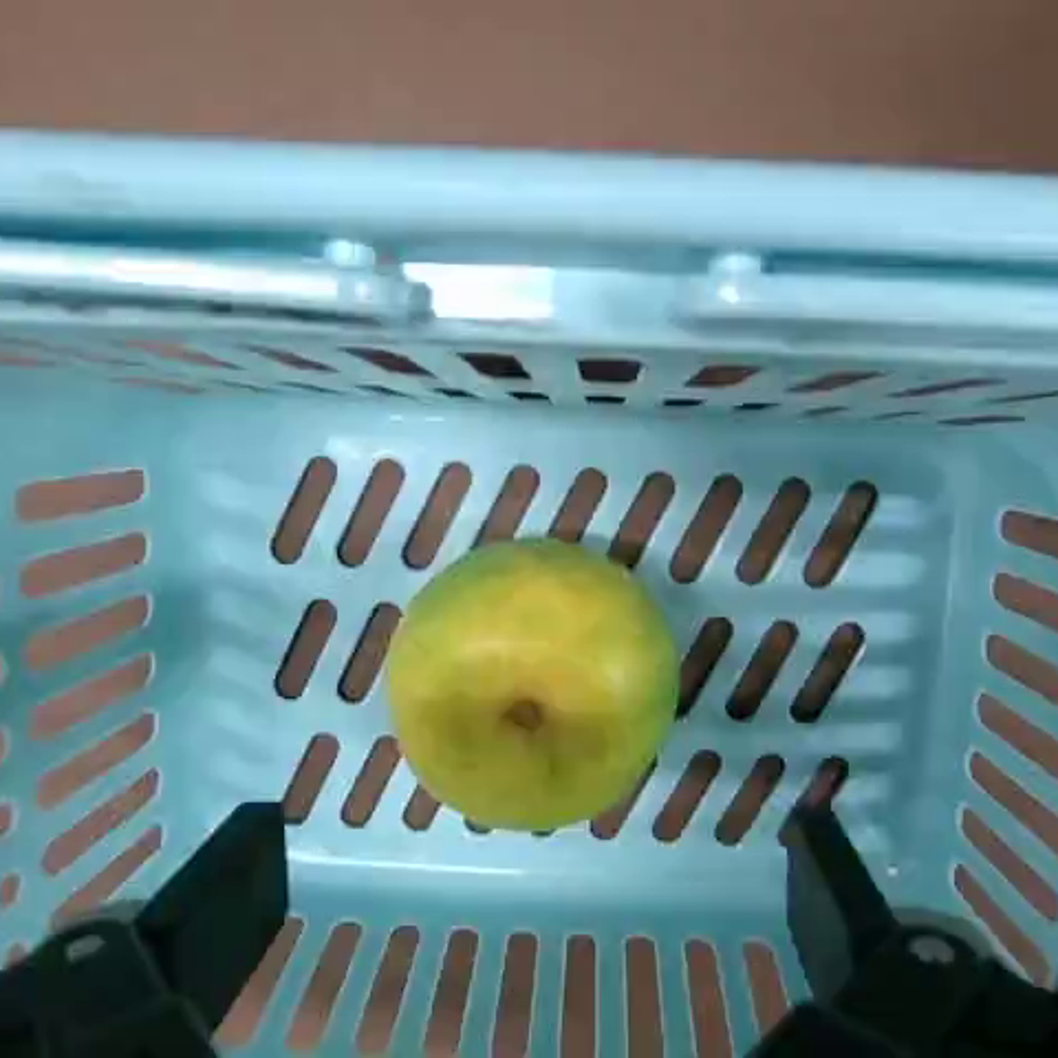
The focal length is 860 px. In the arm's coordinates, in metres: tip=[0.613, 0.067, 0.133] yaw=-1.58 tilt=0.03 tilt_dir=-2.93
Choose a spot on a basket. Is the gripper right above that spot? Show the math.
Basket: at (761, 186)
Spot straight below the gripper: (558, 702)
Offset right in the image ≈ 0.028 m
Offset up in the image ≈ 0.097 m
Image right, in the arm's axes = (cos(yaw), sin(yaw)) = (cos(-1.58), sin(-1.58)) = (-0.009, -1.000)
Image up, in the arm's axes = (-sin(yaw), cos(yaw)) = (1.000, -0.009)
Move = offset right × image right + offset up × image up = 0.028 × (-0.009, -1.000) + 0.097 × (1.000, -0.009) = (0.097, -0.029) m
Target = tip + move = (0.613, 0.067) + (0.097, -0.029) = (0.710, 0.038) m
Distance to move = √(0.097² + (-0.029)²) = 0.101 m
Lined up (within 0.02 m)? 0.101 ≥ 0.02, so no
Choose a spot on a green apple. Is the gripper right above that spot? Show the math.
Green apple: at (536, 682)
Spot straight below the gripper: (558, 702)
Offset right in the image ≈ -0.005 m
Offset up in the image ≈ 0.006 m
Image right, in the arm's axes = (cos(yaw), sin(yaw)) = (cos(-1.58), sin(-1.58)) = (-0.009, -1.000)
Image up, in the arm's axes = (-sin(yaw), cos(yaw)) = (1.000, -0.009)
Move = offset right × image right + offset up × image up = -0.005 × (-0.009, -1.000) + 0.006 × (1.000, -0.009) = (0.006, 0.005) m
Target = tip + move = (0.613, 0.067) + (0.006, 0.005) = (0.619, 0.072) m
Distance to move = √(0.006² + 0.005²) = 0.008 m
Lined up (within 0.02 m)? 0.008 < 0.02, so yes
